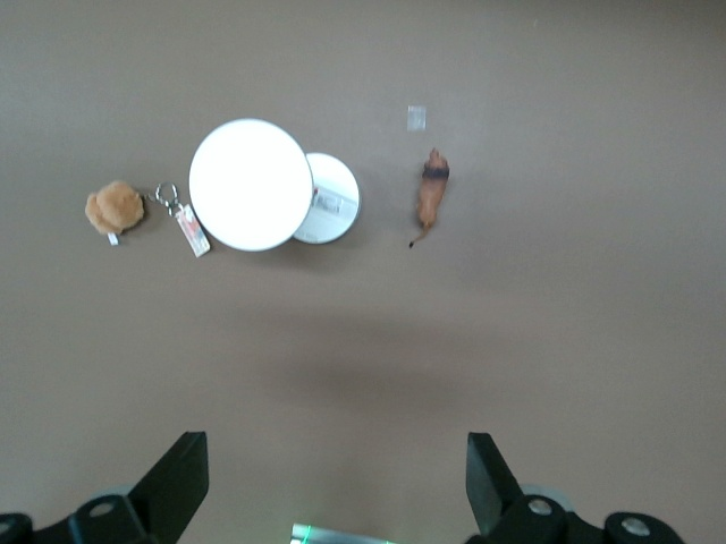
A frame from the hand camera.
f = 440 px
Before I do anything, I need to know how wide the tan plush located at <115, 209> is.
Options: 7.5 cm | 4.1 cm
7.5 cm
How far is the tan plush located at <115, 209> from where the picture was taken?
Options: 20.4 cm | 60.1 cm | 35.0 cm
60.1 cm
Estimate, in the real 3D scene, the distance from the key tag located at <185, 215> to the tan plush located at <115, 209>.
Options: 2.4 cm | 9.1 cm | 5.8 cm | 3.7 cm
9.1 cm
